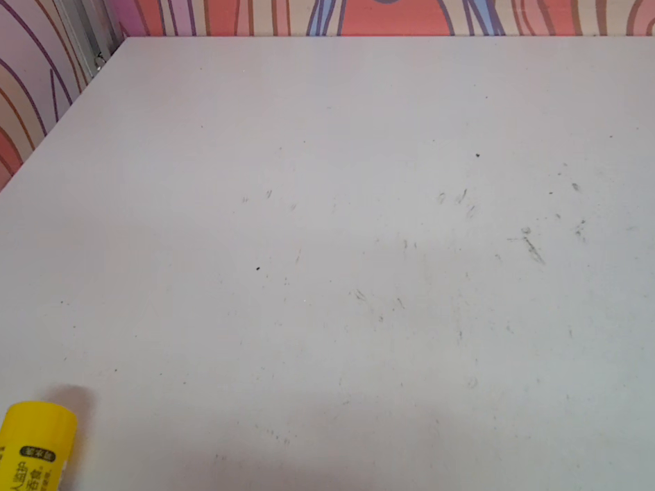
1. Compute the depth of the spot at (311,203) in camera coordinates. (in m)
approx. 0.26 metres
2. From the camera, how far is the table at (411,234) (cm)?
approx. 24 centimetres
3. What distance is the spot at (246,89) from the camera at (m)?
approx. 0.35 metres
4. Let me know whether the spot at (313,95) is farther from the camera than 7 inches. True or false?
true
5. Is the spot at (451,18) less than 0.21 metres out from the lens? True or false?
false
